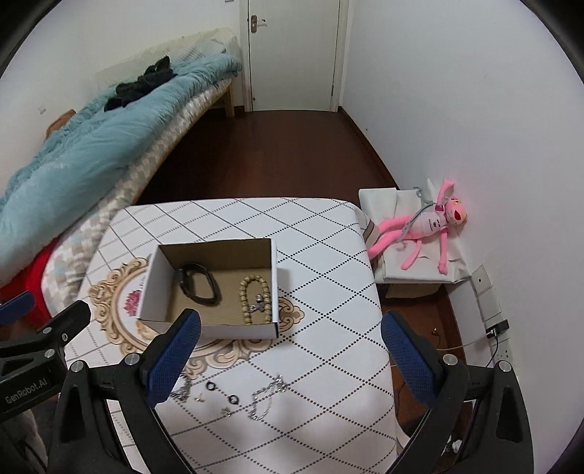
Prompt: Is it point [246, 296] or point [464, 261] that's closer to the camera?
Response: Point [246, 296]

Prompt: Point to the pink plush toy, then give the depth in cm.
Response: [423, 227], 67.5 centimetres

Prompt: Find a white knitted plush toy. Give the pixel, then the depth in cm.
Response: No white knitted plush toy visible

